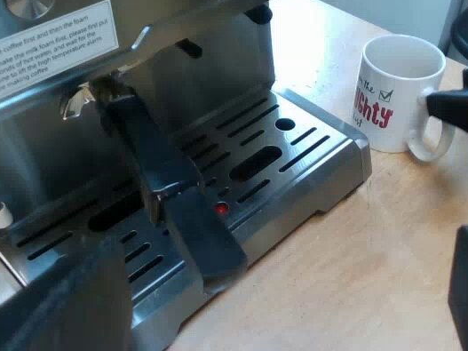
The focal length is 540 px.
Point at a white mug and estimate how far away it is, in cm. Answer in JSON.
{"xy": [398, 91], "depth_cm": 50.2}
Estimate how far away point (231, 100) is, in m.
0.51
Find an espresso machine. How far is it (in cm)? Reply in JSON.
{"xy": [116, 22], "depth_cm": 23.7}
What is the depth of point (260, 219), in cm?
41.3
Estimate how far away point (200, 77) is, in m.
0.46
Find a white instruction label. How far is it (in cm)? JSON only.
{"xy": [44, 49], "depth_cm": 21.8}
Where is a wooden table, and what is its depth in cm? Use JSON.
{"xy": [400, 253], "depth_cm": 46.1}
